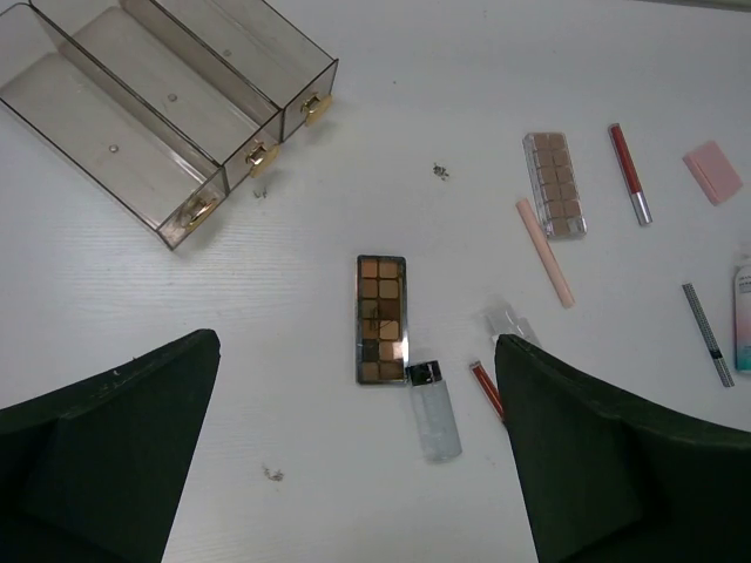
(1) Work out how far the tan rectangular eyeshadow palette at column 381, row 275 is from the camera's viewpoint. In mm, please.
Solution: Looks like 468mm.
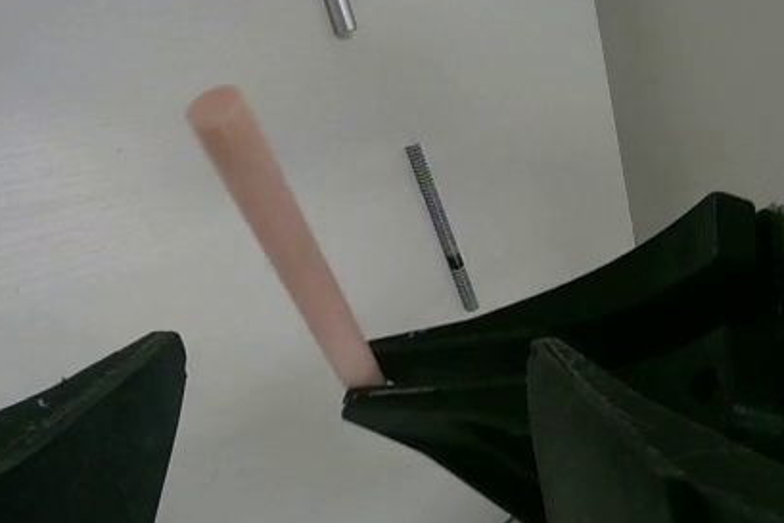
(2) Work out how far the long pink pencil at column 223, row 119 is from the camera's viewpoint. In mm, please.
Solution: Looks like 160mm.
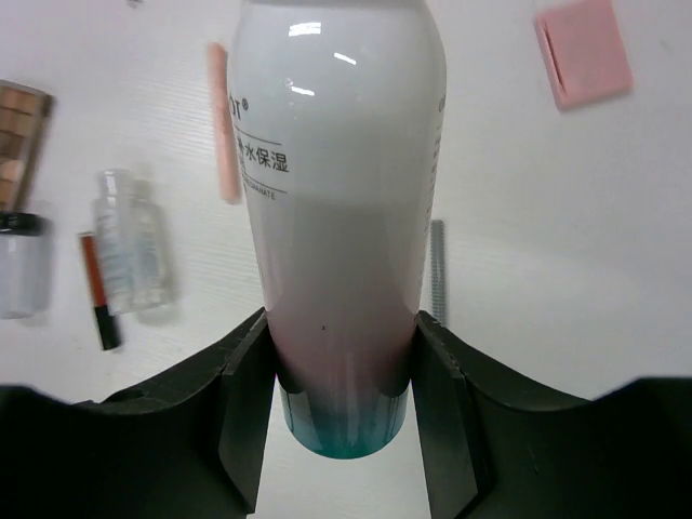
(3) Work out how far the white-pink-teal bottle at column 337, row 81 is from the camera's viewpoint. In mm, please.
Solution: Looks like 72mm.
